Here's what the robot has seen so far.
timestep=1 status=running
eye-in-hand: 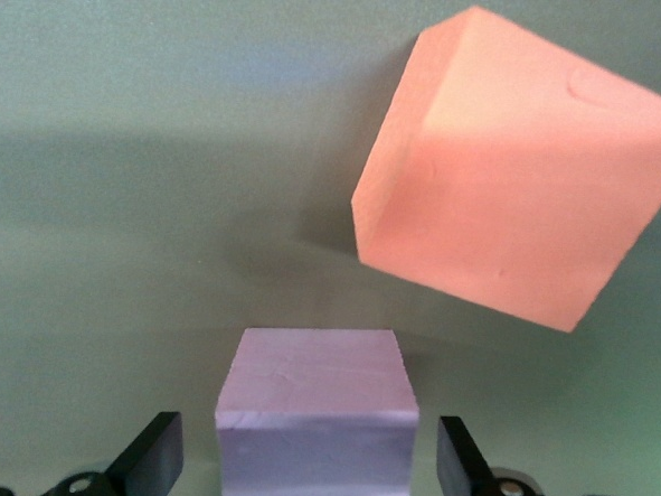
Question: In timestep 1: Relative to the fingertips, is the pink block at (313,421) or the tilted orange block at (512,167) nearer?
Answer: The pink block

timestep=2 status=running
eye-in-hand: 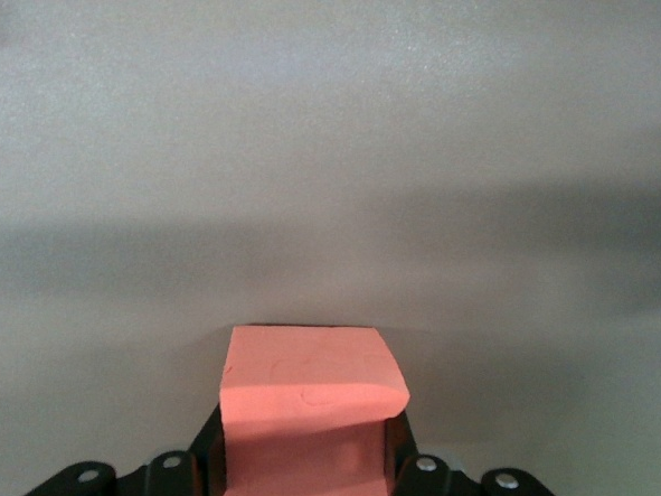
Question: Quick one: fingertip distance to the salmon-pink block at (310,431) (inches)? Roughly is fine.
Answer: 1 inch

